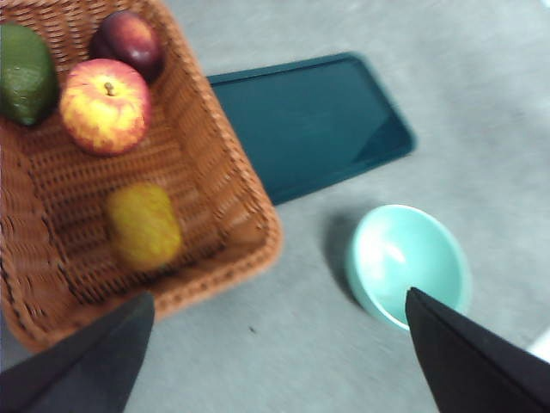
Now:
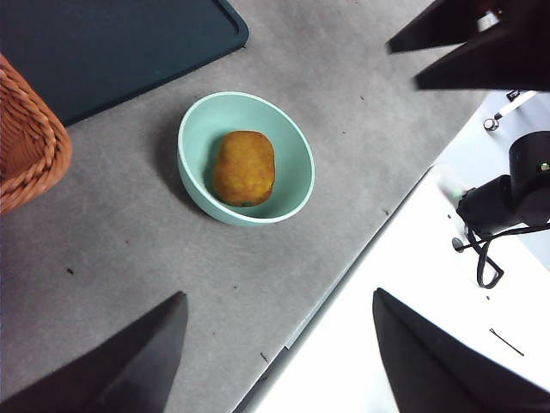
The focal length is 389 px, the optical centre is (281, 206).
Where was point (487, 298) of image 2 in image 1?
out of view
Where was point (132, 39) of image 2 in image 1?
[323, 142]
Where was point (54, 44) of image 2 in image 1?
[269, 142]
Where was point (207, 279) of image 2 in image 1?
[350, 364]
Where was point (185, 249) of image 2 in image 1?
[336, 332]
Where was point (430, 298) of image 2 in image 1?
out of view
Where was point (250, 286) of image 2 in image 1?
[385, 381]
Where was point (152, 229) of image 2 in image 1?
[314, 308]
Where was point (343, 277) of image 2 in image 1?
hidden
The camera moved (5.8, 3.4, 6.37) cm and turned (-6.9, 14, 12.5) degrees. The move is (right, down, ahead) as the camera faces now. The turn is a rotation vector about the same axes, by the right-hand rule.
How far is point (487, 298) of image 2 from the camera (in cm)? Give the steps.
In image 1: out of view, so can't triangulate
Estimated depth ~ 46.8 cm
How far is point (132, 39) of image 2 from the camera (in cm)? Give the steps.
In image 1: (323, 142)
Lens distortion: small
With the camera's turn undone = (323, 142) rotated by (6.9, -14, -12.5) degrees = (207, 95)
Shift in x = 207 - 132 = 75 px
Pixels from centre = 207 - 281 = -74 px
Depth = (focal length * move right - pixels from centre * move ahead) / shift = (389 * 5.8 - (-74) * 6.37) / 75 = (2256.2 - (-471.38)) / 75 = 2727.58 / 75 = 36.4 cm
